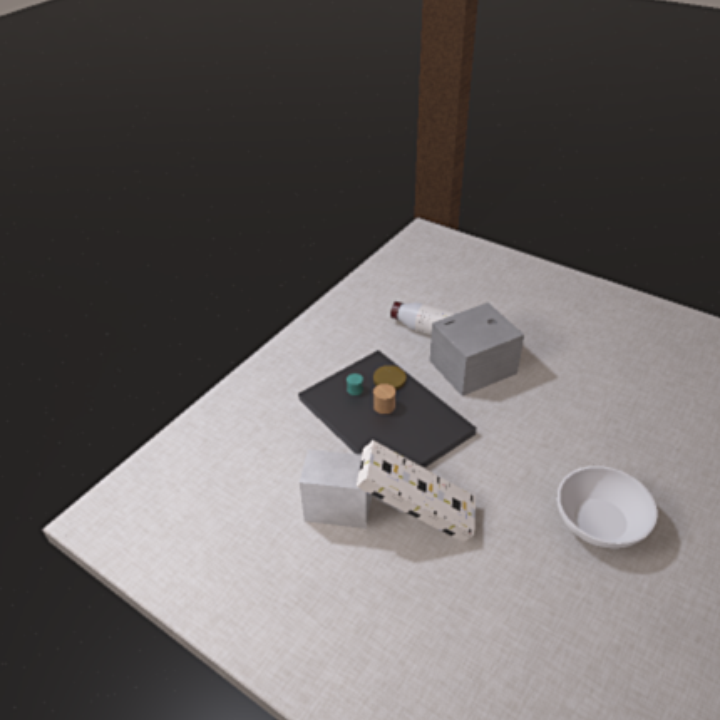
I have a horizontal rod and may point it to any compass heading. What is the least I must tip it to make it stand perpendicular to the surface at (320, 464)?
90°
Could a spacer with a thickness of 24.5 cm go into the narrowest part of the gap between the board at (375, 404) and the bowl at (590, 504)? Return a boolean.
false
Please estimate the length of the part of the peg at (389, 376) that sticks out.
0.8 cm
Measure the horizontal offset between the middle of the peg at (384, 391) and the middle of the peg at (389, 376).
5.6 cm
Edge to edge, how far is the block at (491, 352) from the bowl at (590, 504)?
21.0 cm
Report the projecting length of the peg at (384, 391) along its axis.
3.0 cm
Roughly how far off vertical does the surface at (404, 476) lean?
57°
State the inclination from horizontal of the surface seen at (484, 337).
0°
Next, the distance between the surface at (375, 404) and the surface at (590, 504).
31.4 cm
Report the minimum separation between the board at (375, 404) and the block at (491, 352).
3.8 cm
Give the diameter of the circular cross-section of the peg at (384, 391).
3.0 cm
